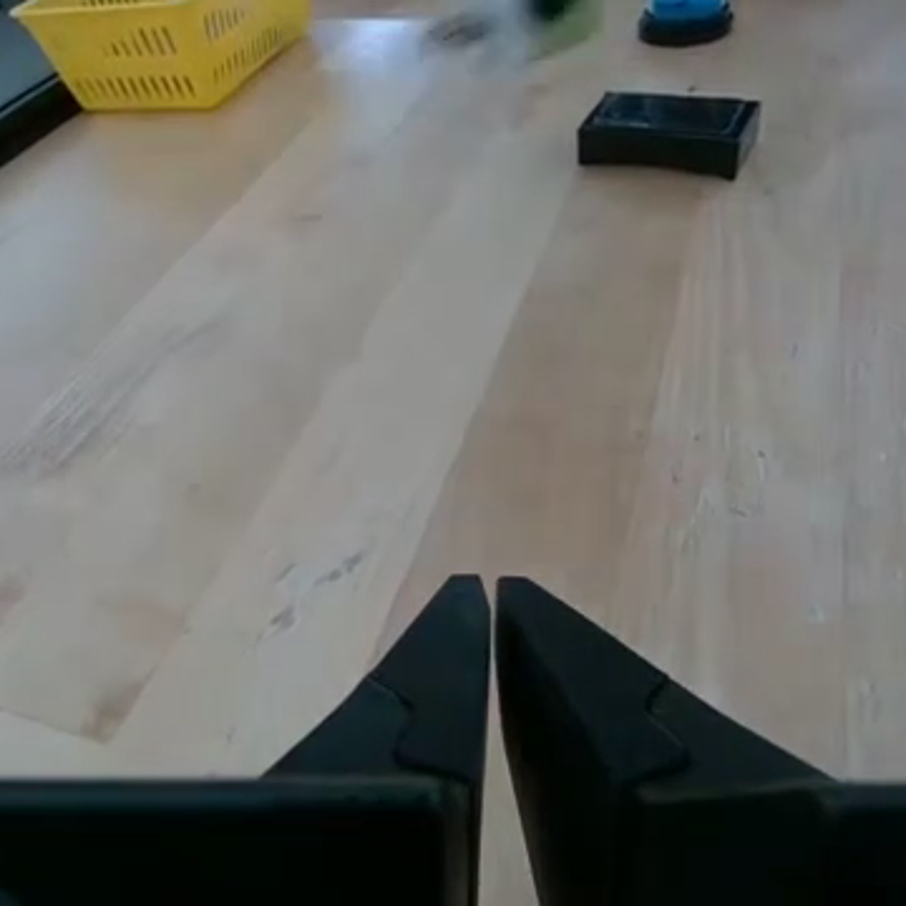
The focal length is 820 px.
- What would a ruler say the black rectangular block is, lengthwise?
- 6.3 centimeters
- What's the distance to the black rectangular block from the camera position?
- 30.1 centimeters
